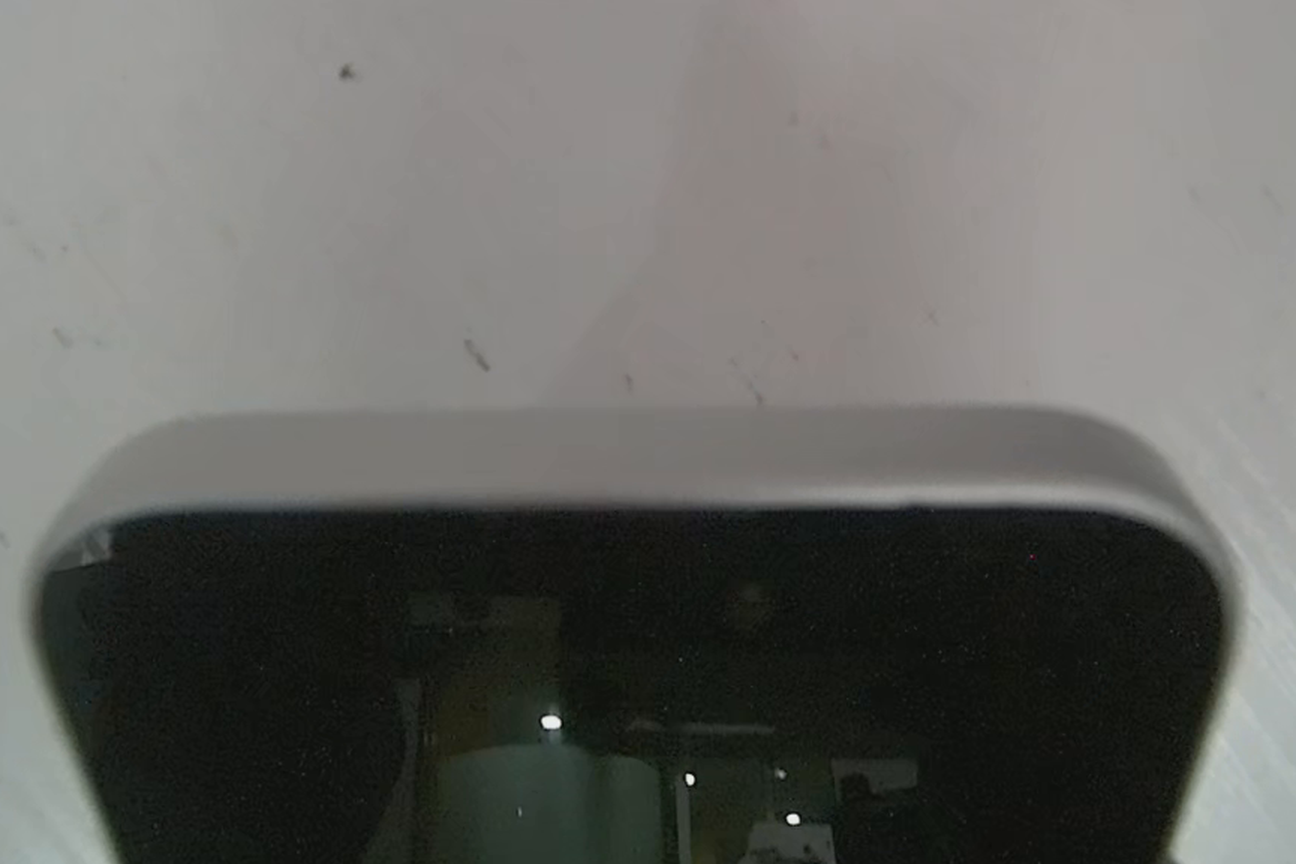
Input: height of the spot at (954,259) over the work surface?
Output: The spot at (954,259) is 0.0 inches above the work surface.
